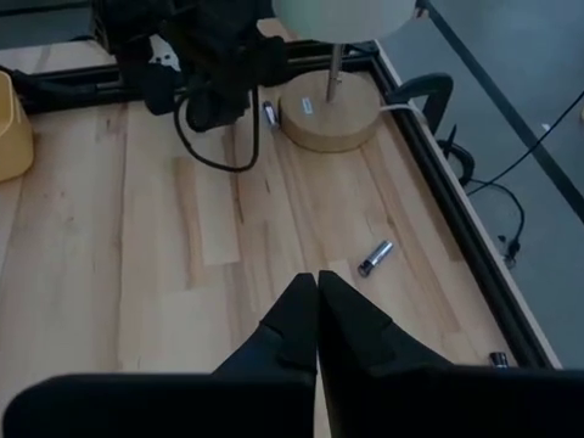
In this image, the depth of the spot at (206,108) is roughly 435 mm.
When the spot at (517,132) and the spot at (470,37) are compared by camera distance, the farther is the spot at (470,37).
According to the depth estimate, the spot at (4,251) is 444 mm from the camera.
